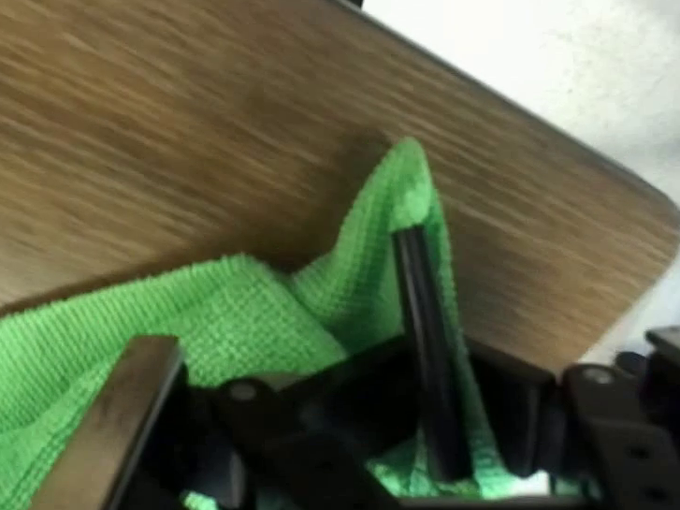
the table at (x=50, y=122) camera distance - 5.6 inches
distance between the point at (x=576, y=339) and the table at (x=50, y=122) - 5.6 inches
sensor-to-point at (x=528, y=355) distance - 7.4 inches
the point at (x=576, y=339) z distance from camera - 7.4 inches
